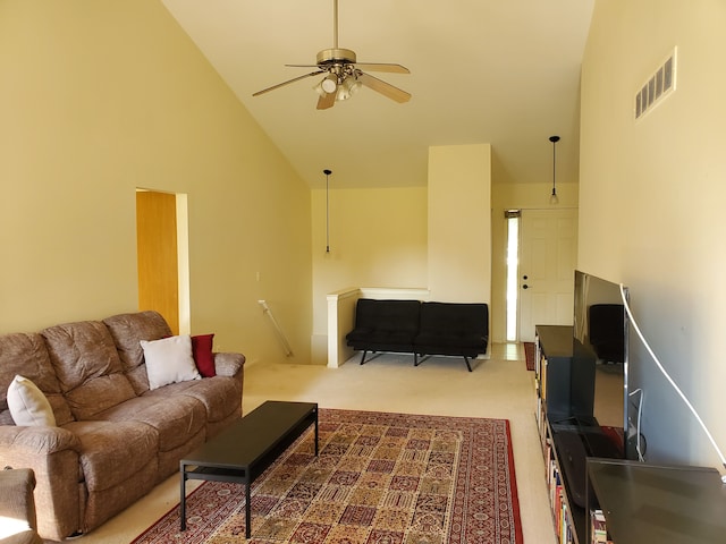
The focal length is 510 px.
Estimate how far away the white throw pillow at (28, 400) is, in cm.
249.8
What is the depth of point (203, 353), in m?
3.840
